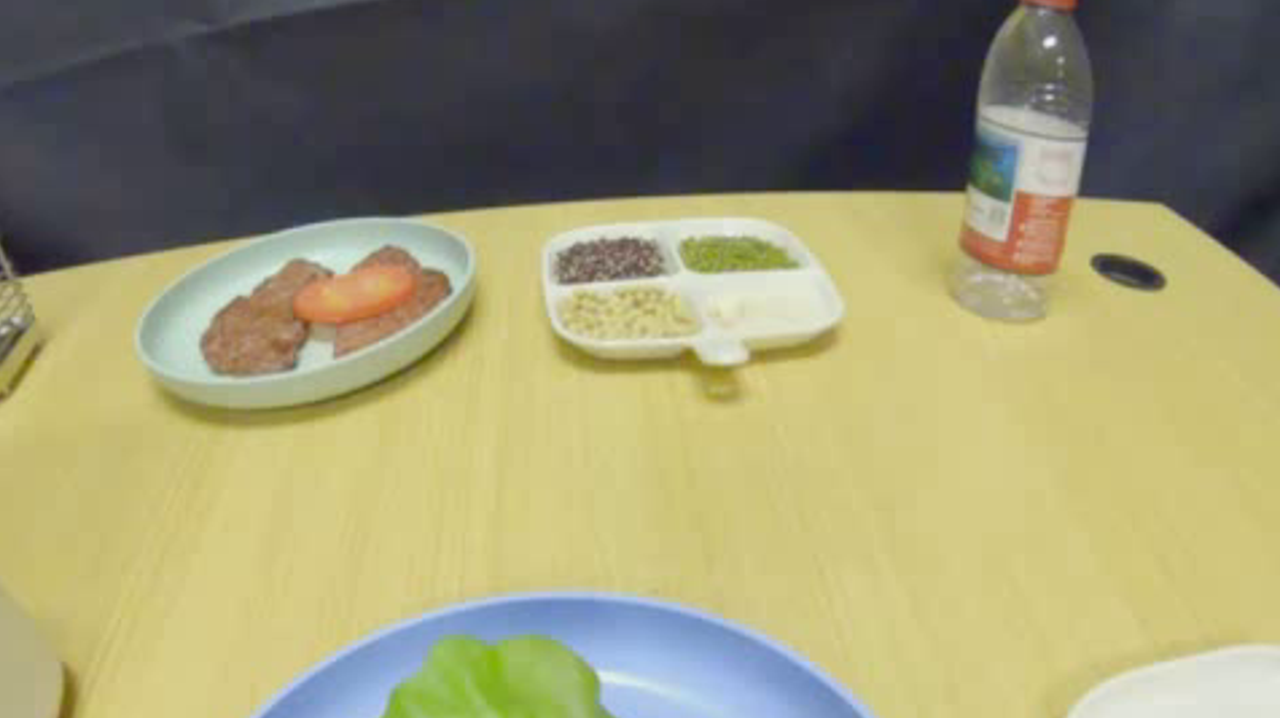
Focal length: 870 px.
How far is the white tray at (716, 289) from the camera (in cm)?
50.2
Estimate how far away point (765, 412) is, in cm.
40.6
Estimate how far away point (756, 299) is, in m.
0.462
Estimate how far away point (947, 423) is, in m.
0.385
